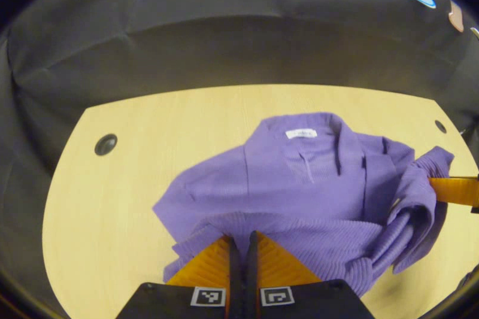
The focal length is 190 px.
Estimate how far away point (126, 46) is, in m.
0.310
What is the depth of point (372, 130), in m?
0.352
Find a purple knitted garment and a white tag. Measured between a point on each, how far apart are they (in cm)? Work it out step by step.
Purple knitted garment: at (303, 175), depth: about 27.2 cm
White tag: at (301, 133), depth: about 30.6 cm
Difference in the image plane: about 7.4 cm
Depth difference = 30.6 - 27.2 = 3.4 cm
Distance = sqrt(difference in the image plane^2 + depth difference^2) = sqrt(7.4^2 + 3.4^2) = 8.1 cm
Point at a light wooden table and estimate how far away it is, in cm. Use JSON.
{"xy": [129, 187], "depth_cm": 28.3}
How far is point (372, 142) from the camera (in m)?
0.295
